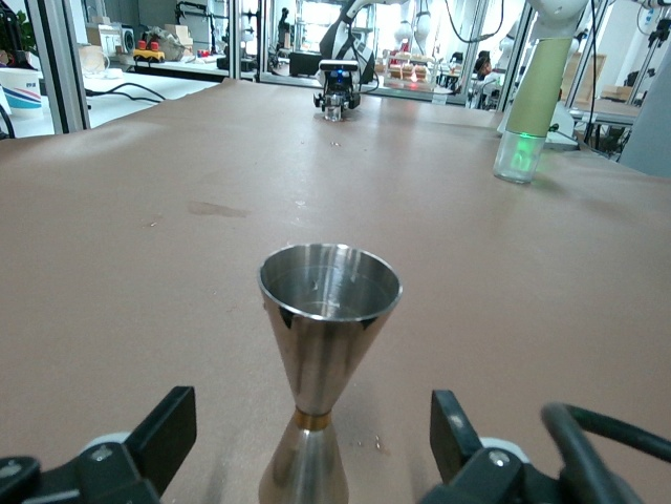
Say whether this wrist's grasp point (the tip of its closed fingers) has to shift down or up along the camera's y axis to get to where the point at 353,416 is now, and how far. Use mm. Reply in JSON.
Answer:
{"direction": "down", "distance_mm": 29}

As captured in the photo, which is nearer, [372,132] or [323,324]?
[323,324]

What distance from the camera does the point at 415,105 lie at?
64.85 inches

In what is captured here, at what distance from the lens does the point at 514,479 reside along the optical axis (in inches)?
3.80

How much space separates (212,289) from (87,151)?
44.3cm

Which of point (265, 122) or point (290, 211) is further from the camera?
point (265, 122)

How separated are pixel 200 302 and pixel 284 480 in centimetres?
17.0

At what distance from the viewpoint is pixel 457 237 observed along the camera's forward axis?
48.1 cm

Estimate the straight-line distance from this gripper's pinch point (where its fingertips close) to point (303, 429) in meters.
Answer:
0.009

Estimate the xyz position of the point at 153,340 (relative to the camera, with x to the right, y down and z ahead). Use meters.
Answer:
(-0.123, 0.056, 0.269)

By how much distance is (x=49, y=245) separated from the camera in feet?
1.191

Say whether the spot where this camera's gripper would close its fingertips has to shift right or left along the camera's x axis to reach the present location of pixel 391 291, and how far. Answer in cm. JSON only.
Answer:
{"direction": "right", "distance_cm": 2.9}

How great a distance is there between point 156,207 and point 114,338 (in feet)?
0.767

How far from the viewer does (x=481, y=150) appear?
3.143 ft

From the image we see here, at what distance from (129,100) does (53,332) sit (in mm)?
1056

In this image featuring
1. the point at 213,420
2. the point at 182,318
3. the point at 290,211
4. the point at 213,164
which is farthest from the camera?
the point at 213,164

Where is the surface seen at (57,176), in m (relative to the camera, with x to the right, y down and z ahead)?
(-0.357, -0.101, 0.511)

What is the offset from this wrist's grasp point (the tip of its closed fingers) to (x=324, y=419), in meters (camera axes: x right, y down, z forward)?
(0.005, 0.003, -0.002)

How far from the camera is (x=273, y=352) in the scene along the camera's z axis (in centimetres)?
27.2

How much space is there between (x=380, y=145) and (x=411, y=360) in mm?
695

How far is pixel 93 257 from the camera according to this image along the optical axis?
352mm

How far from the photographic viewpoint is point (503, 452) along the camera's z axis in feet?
0.344

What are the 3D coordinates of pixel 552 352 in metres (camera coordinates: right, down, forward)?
(0.160, 0.072, 0.303)

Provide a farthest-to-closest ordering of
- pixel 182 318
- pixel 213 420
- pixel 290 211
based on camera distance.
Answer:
pixel 290 211 → pixel 182 318 → pixel 213 420

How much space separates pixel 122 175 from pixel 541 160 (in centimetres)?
87.1

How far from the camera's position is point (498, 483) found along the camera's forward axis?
0.095 meters
